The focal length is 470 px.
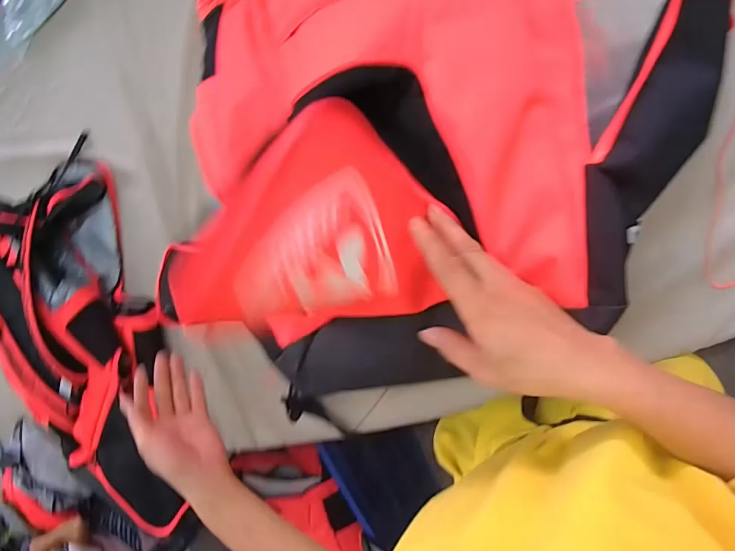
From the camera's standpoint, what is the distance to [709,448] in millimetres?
258

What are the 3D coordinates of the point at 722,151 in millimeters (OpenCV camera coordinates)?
(392, -151, 402)

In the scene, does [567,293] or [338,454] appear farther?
[338,454]

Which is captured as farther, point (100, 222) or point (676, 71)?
point (100, 222)

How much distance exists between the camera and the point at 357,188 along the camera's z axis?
0.334 meters

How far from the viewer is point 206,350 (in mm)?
827

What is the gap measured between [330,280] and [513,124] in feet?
0.655

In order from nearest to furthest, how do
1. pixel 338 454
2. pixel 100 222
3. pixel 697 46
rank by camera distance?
1. pixel 697 46
2. pixel 100 222
3. pixel 338 454

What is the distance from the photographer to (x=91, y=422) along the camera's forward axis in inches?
34.17

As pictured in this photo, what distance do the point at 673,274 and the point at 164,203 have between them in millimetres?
765

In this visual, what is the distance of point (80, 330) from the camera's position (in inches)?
31.16

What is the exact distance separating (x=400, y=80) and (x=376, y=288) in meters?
0.193

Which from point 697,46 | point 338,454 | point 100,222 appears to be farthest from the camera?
point 338,454

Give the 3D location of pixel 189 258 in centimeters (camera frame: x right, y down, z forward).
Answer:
(-12.6, -1.2, 31.0)

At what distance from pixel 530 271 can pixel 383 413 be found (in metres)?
0.401

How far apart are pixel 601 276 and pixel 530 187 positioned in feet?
0.321

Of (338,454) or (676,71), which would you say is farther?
(338,454)

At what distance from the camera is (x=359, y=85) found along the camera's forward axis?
0.422 metres

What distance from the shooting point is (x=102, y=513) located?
4.264 ft

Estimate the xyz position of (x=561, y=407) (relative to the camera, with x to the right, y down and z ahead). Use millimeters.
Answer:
(208, 145, 462)

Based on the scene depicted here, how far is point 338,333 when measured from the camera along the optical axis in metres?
0.525

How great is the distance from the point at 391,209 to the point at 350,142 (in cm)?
7.3

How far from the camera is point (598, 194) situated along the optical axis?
13.95 inches
